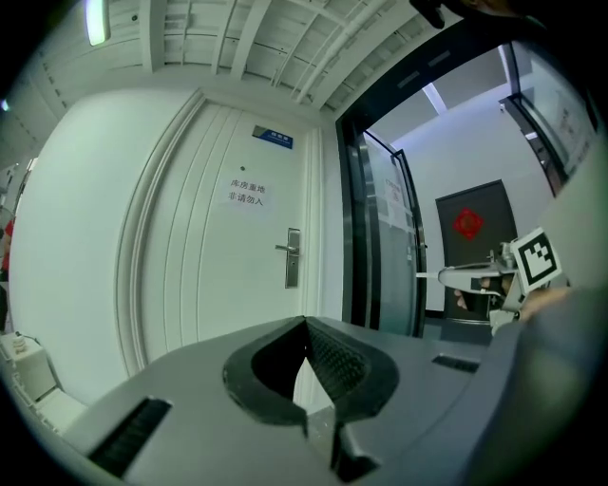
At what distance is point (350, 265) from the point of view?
2.978 ft

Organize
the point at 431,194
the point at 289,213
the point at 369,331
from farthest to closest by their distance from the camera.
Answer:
the point at 431,194 > the point at 289,213 > the point at 369,331

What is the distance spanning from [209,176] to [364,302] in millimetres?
1132

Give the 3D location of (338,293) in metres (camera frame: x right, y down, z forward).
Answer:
(0.210, 0.323, 0.881)

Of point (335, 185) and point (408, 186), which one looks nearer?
point (335, 185)

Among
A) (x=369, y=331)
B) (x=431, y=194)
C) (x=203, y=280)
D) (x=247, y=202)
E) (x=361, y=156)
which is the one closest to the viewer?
(x=369, y=331)

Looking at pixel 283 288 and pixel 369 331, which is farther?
pixel 283 288

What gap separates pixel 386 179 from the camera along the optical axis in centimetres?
117.7

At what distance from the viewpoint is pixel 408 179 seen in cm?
141.6

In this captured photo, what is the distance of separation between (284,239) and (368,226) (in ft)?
1.771

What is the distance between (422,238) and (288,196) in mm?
1349

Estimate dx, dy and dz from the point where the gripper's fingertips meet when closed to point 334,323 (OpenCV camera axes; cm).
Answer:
(1.3, 0.5, -1.5)

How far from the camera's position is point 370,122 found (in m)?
1.178

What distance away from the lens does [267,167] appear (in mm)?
818

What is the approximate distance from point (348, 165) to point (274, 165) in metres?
0.624

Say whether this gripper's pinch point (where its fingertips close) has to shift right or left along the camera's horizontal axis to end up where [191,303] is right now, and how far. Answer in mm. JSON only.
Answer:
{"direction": "left", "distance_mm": 508}

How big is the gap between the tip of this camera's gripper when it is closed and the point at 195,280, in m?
0.659

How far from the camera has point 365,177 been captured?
0.980m

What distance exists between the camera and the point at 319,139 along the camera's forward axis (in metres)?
1.057

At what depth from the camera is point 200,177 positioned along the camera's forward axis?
0.608 meters

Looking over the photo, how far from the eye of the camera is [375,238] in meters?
0.886

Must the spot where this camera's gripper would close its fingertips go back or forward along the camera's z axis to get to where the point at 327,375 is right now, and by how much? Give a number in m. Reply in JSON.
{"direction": "back", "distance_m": 0.038}

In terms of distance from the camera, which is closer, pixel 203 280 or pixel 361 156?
pixel 203 280

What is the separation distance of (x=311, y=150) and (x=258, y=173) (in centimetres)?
49.8

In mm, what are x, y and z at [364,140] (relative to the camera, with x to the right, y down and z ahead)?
(571, -1009, 1168)

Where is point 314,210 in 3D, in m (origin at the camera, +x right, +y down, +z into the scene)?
(0.057, -0.212, 0.887)

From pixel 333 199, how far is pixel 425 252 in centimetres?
106.7
